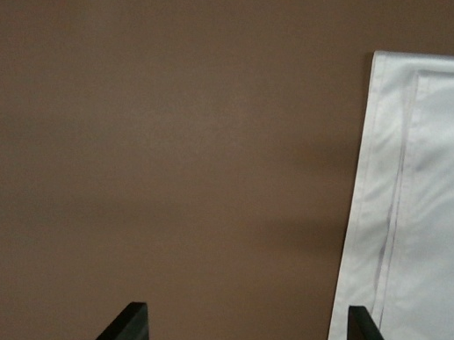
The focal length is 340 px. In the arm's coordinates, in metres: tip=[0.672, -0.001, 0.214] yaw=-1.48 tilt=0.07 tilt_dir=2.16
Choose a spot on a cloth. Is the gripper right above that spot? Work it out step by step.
Cloth: pixel (445, 261)
Where the gripper would land: (273, 224)
Error right in the picture ≈ 0.189 m
Error up in the picture ≈ -0.042 m
Picture right, in the arm's axes = (cos(yaw), sin(yaw)) = (cos(-1.48), sin(-1.48)) = (0.091, -0.996)
Picture up, in the arm's axes = (-sin(yaw), cos(yaw)) = (0.996, 0.091)
Move = error right × picture right + error up × picture up = 0.189 × (0.091, -0.996) + (-0.042) × (0.996, 0.091) = (-0.025, -0.192) m
Target = tip + move = (0.672, -0.001) + (-0.025, -0.192) = (0.647, -0.193) m
Distance to move = √((-0.025)² + (-0.192)²) = 0.194 m
Lined up (within 0.02 m)? 0.194 ≥ 0.02, so no
